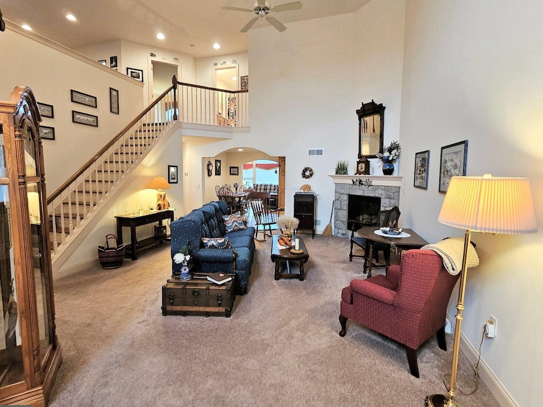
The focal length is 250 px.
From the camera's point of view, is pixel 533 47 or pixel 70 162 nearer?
pixel 533 47

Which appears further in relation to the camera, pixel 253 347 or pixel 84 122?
pixel 84 122

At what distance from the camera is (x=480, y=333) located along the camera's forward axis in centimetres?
208

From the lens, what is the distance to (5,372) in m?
1.61

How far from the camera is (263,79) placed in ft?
22.2

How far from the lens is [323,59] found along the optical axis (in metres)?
6.21

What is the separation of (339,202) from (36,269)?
563 centimetres

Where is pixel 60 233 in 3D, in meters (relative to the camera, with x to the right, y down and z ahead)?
(-3.37, 0.47, 3.99)

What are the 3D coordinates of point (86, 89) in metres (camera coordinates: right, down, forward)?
(-3.66, -2.26, 4.88)

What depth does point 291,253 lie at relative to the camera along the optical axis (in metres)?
3.68

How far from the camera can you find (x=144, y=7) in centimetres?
580

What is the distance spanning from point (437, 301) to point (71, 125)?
6216 millimetres

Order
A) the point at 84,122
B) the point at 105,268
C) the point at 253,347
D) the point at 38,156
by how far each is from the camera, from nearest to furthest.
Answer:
the point at 38,156, the point at 253,347, the point at 105,268, the point at 84,122

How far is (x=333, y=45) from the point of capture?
6093 millimetres

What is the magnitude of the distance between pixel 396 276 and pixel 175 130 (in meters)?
5.63

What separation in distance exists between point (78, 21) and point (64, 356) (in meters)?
7.89

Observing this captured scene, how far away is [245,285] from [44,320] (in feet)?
6.40

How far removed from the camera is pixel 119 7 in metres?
5.74

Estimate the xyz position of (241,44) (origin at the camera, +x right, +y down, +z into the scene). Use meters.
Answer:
(-0.95, -4.94, 7.66)

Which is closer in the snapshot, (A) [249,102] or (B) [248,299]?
(B) [248,299]

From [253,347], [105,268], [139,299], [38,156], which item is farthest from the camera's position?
[105,268]

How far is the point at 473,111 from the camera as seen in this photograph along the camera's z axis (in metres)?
2.29

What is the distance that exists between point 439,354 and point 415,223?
2.05 meters
